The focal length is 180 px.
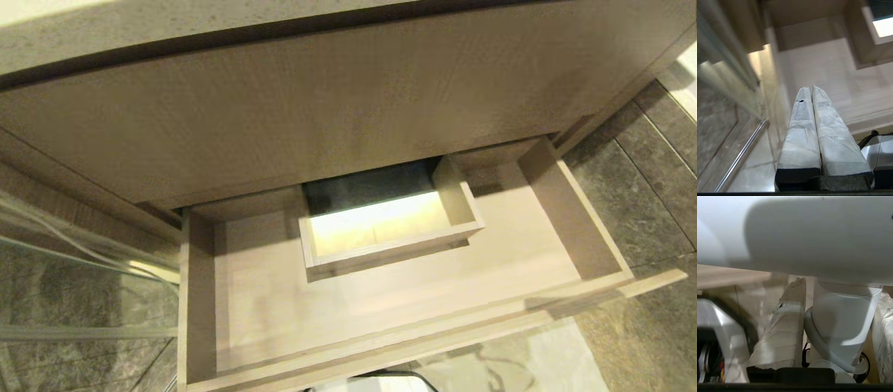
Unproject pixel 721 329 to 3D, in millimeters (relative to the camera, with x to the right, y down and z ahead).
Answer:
(-234, 116, 607)

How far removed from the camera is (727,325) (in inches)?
24.15

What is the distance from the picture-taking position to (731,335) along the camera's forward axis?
622 mm

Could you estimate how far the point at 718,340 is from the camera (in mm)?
615

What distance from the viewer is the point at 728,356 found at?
0.636 metres

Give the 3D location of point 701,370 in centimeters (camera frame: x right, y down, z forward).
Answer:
(-32.3, 26.8, 66.3)

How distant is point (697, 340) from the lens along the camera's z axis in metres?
0.622

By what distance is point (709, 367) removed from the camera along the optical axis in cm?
67.4

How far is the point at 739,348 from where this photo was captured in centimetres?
64.7

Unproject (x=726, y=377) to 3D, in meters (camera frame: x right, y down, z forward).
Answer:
(-0.239, 0.297, 0.657)

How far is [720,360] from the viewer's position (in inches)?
26.62

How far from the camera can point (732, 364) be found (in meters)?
0.648
